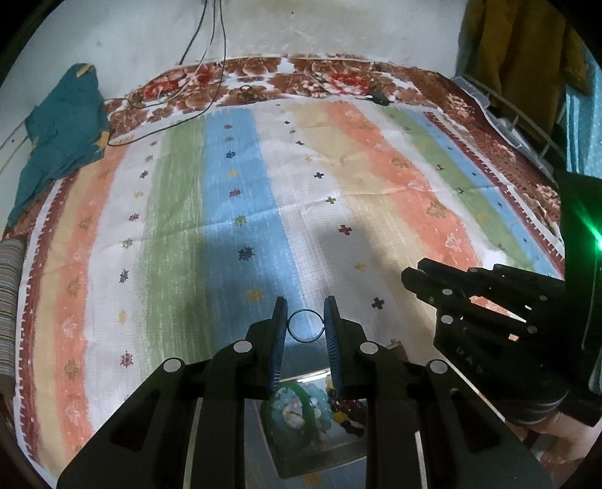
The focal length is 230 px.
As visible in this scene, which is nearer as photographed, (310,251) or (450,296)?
(450,296)

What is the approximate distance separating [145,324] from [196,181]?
0.258 metres

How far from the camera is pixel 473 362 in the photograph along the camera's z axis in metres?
0.073

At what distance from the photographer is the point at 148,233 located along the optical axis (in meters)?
0.302

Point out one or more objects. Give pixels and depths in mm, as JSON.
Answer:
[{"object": "pastel striped woven cloth", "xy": [233, 196], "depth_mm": 355}]

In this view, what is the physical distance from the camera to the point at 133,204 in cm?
32.9

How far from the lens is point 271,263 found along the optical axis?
0.296 m

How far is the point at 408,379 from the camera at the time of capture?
66 millimetres

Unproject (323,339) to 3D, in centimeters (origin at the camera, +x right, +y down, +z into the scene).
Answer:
(2.1, 10.4, 25.1)

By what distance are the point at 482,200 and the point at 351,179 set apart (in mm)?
347

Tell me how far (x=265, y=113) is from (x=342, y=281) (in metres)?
0.475

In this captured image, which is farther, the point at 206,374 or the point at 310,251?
the point at 310,251

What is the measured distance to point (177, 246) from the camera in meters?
0.296

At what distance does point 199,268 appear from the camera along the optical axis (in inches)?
11.19

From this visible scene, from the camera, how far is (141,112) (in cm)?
50.7

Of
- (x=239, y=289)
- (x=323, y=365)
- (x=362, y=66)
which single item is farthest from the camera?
(x=362, y=66)

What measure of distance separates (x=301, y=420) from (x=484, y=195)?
601mm

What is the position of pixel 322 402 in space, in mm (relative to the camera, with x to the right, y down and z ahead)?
(18, 164, 207)
